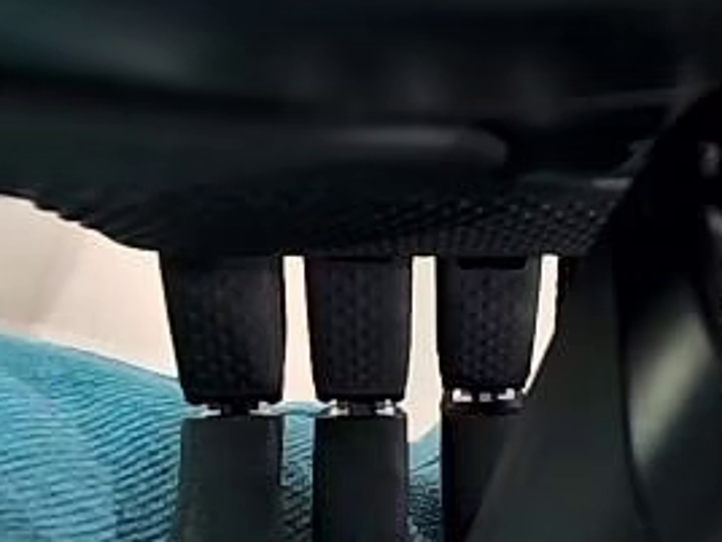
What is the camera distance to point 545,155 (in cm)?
7.4

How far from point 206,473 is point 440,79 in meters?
0.072

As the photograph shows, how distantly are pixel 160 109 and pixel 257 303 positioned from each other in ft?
0.164

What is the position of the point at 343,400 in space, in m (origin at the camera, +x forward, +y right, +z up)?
(0.128, -0.003, -0.020)

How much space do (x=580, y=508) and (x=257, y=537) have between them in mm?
55

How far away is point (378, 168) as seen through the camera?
0.251 feet

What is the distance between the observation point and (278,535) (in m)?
0.117

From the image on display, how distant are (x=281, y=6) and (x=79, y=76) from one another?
1.8 cm

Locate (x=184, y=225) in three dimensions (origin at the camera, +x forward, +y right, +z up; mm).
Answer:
(95, -19, 5)

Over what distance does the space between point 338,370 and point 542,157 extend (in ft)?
0.197

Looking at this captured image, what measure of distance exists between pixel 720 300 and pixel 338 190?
0.038 metres

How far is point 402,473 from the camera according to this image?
12.8 centimetres

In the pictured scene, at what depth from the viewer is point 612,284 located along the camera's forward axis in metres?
0.072

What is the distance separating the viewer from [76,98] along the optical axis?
70 millimetres

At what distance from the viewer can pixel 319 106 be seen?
0.068 meters

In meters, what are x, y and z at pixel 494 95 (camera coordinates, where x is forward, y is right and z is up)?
(0.066, 0.011, 0.014)

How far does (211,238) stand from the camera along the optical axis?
0.098 m

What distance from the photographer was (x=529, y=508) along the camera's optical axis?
8.0cm
